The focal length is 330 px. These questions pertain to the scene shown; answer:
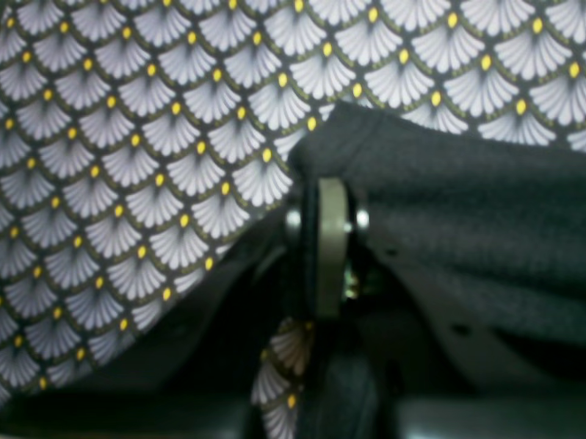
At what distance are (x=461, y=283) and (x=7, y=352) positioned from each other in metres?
0.245

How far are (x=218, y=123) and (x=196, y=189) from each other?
0.122 ft

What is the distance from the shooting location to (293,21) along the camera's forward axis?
174 millimetres

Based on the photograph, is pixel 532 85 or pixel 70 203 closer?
pixel 532 85

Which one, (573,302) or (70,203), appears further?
(70,203)

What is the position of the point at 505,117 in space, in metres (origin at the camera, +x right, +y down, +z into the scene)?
(0.101, -0.048, 0.149)

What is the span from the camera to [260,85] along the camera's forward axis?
175mm

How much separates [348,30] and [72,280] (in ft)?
0.656

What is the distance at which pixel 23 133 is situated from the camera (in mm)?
203

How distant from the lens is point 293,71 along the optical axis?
172 mm

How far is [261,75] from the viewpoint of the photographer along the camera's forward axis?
17.5 centimetres

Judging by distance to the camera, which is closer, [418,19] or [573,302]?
[573,302]

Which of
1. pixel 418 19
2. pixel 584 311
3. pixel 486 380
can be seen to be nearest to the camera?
pixel 486 380

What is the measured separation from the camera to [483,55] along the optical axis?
0.153 m

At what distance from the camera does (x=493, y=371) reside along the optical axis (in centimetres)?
5.1

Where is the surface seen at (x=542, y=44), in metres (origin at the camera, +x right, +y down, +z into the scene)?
(0.119, -0.083, 0.148)

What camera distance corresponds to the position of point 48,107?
20.1 centimetres

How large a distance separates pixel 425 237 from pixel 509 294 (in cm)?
4.3

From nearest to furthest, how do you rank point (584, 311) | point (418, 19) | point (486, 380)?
point (486, 380) < point (584, 311) < point (418, 19)

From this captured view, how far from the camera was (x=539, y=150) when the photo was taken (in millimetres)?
137

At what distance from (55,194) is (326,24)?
17.6cm

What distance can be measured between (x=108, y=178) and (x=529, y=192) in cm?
21.1

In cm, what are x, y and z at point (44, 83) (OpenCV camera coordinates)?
(-14.3, -7.9, 20.2)
